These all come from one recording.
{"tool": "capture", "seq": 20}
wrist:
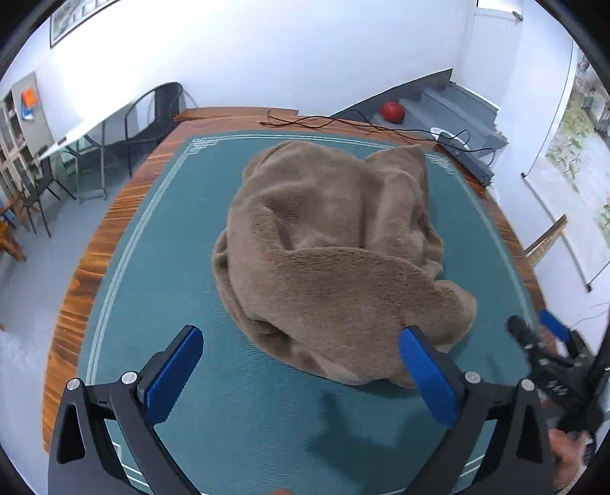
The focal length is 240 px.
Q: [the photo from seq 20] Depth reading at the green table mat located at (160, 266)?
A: 11 in.
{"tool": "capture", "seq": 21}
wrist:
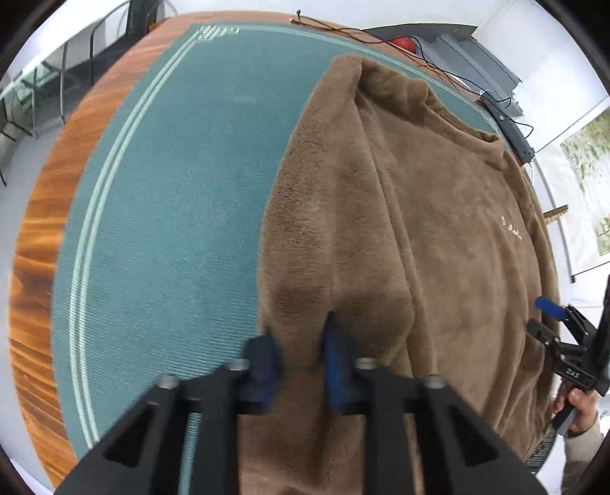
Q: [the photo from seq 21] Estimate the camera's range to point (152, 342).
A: Maybe 5 in.
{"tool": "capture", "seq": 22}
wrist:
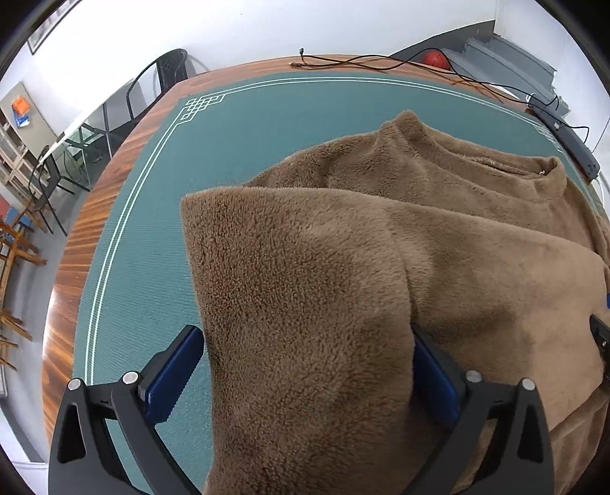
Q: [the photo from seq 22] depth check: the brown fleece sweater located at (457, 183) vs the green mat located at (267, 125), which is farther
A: The green mat is further away.
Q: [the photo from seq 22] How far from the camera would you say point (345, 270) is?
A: Maybe 4 in.
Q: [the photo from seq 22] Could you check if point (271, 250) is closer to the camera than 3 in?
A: no
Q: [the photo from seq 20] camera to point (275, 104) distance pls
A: Looks like 65 in.
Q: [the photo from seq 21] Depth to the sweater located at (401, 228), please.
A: That's 6 in.
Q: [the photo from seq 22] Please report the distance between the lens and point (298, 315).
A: The camera is 4 in from point (298, 315).
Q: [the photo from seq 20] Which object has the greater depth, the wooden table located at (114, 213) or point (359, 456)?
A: The wooden table located at (114, 213), it's more distant.
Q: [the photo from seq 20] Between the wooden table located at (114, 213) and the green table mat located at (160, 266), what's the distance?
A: It comes to 8 in.
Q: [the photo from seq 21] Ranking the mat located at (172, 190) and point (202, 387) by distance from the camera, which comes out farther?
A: The mat located at (172, 190), by depth.
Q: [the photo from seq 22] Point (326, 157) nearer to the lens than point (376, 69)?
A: yes
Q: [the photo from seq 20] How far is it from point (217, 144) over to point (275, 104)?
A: 62 in
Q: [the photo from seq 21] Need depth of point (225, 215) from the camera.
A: Estimated at 6 in.
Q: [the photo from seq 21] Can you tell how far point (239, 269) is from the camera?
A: 6 in, roughly.
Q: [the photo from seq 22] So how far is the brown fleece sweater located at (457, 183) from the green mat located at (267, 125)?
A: Roughly 8 in in a straight line.
